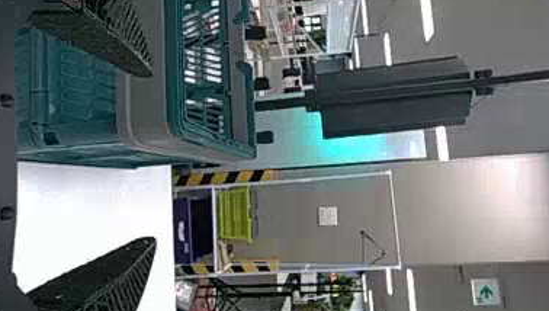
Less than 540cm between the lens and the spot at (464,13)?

yep

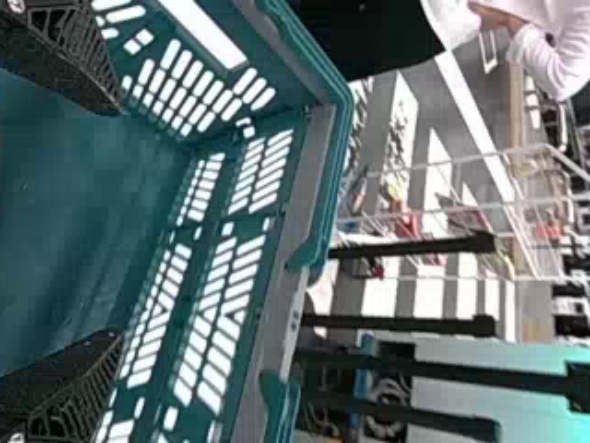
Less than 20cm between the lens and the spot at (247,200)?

nope

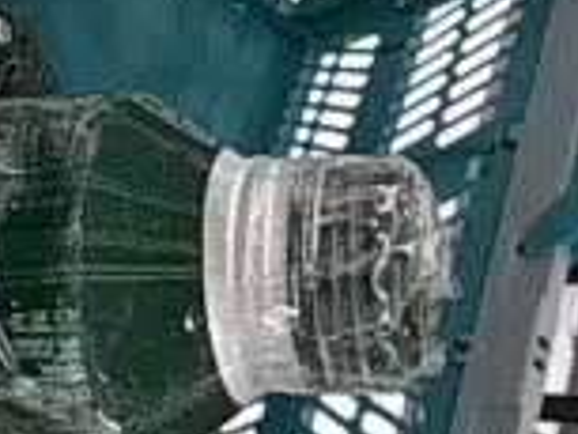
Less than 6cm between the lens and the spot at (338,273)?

nope

